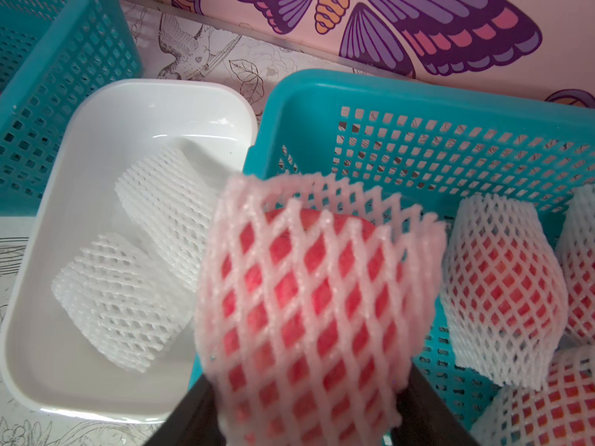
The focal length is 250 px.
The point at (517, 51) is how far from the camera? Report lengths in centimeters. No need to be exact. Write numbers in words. twenty-four centimetres
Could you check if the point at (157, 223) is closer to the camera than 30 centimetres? yes
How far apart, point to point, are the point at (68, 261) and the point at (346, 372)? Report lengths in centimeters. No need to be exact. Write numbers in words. twenty-six centimetres
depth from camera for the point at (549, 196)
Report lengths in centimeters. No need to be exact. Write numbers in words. twenty-one centimetres
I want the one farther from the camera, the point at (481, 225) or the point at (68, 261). the point at (68, 261)
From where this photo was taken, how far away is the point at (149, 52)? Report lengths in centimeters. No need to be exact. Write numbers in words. thirty-one centimetres
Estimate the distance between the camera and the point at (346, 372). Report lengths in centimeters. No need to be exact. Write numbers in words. six centimetres
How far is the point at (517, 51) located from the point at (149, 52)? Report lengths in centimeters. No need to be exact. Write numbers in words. forty-one centimetres
